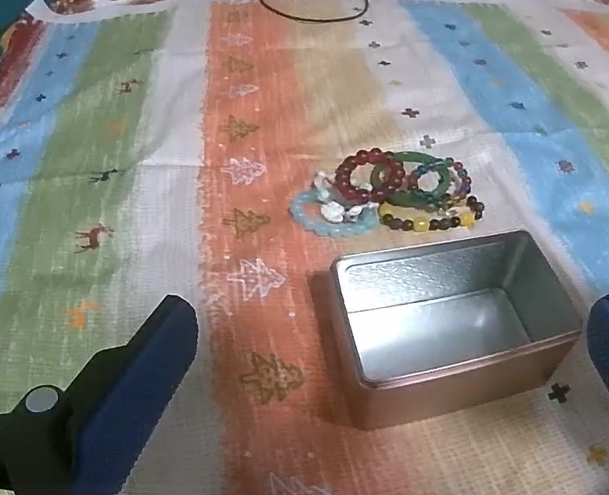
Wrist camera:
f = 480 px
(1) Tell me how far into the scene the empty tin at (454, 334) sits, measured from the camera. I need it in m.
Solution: About 0.330 metres.
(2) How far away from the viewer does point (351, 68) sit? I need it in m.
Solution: 0.571 metres or so.
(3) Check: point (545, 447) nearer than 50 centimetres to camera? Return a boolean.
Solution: true
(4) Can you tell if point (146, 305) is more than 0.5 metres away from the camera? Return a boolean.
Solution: false
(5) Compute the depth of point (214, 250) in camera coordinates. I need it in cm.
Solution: It's 38.1 centimetres away.
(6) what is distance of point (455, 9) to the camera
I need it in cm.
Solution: It's 71.9 centimetres away.
